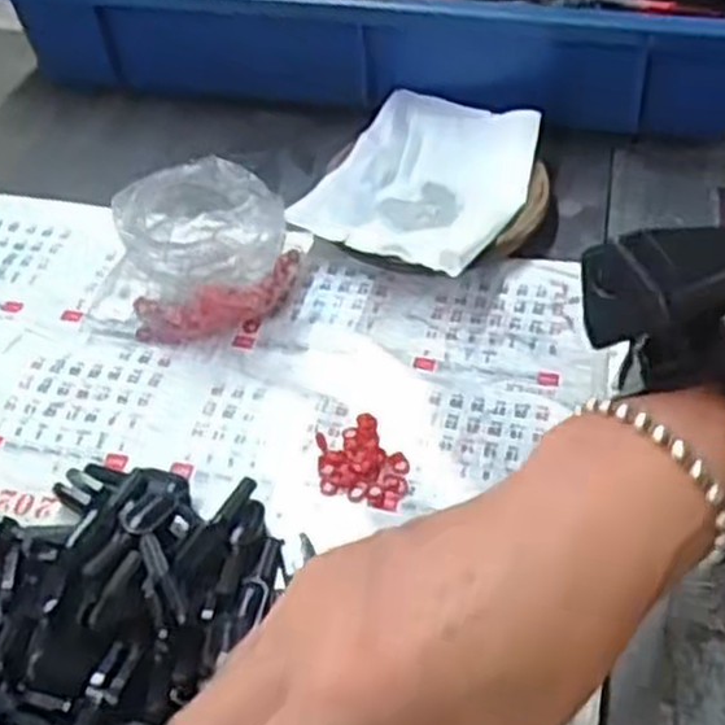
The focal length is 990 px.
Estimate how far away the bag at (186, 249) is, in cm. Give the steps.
Opposite edges: (120, 243), (305, 245)
Physical size: about 8.3 cm
Apparent size = sqrt((305 - 120)^2 + (245 - 243)^2) = 185 px
Depth = focal length * physical size / apparent size = 990 * 8.3 / 185 = 44.4 cm
